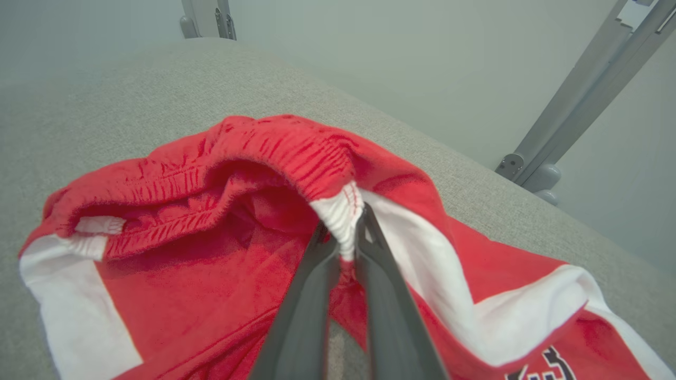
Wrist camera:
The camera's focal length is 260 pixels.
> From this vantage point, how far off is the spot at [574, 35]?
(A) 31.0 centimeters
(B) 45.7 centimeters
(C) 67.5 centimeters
(A)
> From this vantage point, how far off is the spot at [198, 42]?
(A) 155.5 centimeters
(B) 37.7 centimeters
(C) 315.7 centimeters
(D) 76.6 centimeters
(B)
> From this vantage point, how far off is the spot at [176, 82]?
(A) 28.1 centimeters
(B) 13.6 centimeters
(A)
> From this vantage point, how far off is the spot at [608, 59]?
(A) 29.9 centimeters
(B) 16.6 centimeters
(A)
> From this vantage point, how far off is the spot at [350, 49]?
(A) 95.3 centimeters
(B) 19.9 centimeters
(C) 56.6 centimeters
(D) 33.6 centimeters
(C)
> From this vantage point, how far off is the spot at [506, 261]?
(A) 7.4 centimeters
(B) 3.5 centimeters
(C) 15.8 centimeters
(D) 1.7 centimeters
(C)
